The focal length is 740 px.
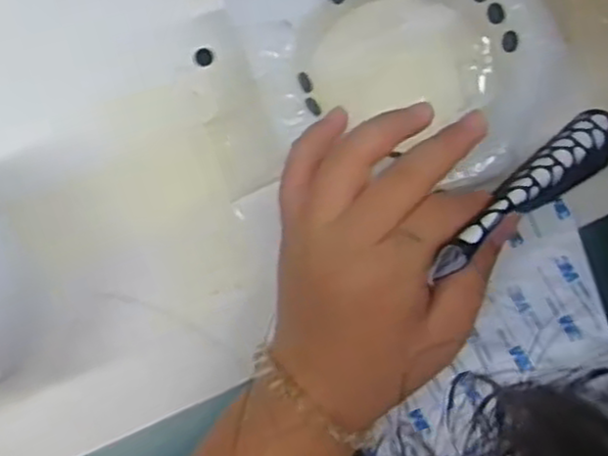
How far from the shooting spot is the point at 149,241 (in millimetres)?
383

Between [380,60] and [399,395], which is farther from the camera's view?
[380,60]

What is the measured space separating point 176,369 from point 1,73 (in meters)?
0.183

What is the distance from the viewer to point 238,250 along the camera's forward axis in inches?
14.91

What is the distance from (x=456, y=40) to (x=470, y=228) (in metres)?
0.144

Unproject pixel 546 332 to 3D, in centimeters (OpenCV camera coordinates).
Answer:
(11.4, 4.9, 34.5)

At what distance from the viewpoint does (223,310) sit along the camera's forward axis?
1.255ft

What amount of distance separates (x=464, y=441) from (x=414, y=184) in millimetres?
138

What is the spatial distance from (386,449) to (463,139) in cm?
15.2

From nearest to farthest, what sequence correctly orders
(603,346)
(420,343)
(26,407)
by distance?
(420,343), (603,346), (26,407)

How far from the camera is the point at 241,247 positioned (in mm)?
378

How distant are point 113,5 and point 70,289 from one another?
15.4 cm

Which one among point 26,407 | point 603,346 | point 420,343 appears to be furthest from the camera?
point 26,407

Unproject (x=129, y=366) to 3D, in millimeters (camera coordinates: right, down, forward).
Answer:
(-88, 70, 384)

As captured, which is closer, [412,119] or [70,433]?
[412,119]

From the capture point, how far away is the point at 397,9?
383 millimetres

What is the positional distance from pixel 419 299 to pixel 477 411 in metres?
0.100

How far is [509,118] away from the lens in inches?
14.41

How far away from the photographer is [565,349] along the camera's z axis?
1.119 feet

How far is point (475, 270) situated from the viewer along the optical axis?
0.285 meters

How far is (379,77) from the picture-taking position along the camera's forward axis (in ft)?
1.288

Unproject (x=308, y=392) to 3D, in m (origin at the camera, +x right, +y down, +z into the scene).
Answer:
(0.002, 0.063, 0.287)

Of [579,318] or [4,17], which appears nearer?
[579,318]
